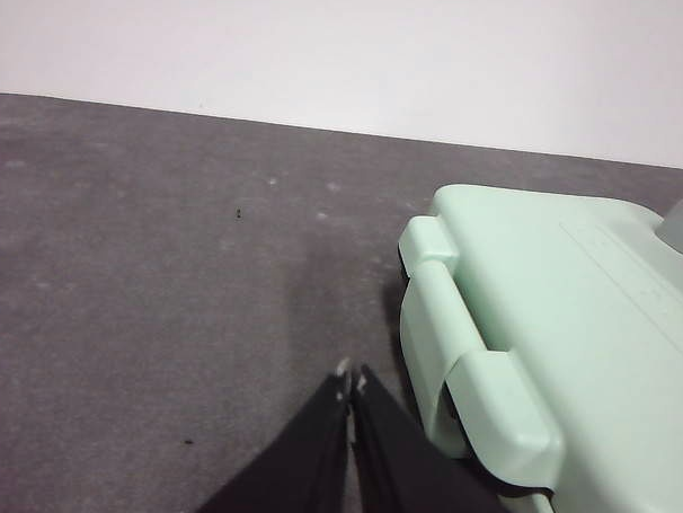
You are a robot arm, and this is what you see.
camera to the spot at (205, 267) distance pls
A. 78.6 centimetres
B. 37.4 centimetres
B
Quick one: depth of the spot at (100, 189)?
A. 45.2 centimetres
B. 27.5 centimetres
A
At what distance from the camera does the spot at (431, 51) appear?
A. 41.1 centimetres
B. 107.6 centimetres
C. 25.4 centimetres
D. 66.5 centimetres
D
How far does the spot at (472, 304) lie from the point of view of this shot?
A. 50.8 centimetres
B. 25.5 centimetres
B
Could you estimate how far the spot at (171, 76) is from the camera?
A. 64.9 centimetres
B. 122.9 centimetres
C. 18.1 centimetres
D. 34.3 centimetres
A
